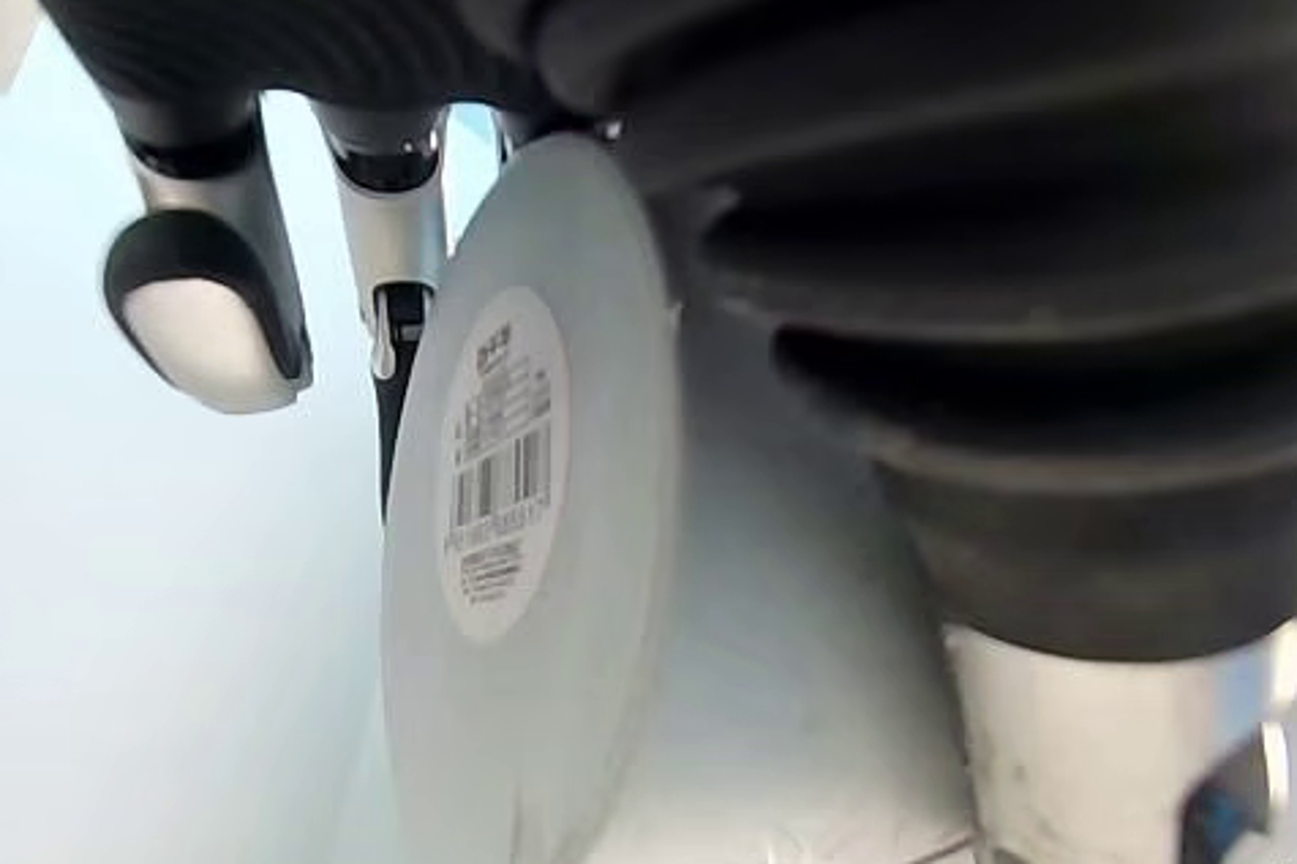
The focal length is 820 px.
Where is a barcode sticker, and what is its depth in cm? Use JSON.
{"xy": [505, 423], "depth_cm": 9.4}
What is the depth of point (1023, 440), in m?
0.057
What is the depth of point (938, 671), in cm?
8.3
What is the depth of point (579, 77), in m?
0.060
